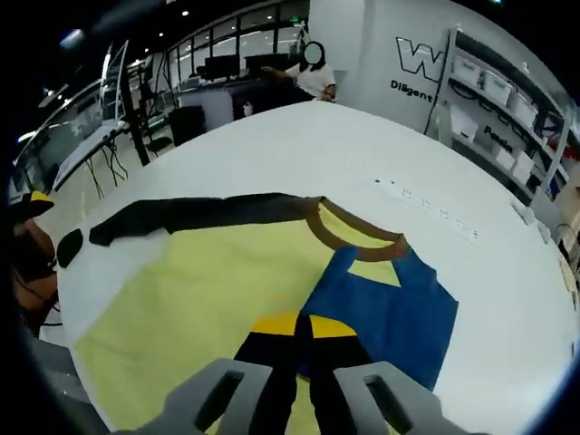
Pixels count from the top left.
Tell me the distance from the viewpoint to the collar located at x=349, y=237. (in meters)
Somewhere near 0.223 m.
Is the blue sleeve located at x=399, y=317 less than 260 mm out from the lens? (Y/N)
Y.
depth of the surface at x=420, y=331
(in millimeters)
I'd estimate 144 mm.
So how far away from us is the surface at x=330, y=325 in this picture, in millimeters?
It's about 88 mm away.
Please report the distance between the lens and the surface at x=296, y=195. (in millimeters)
Maybe 279 mm.
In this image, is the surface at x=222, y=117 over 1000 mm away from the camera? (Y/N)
Y.
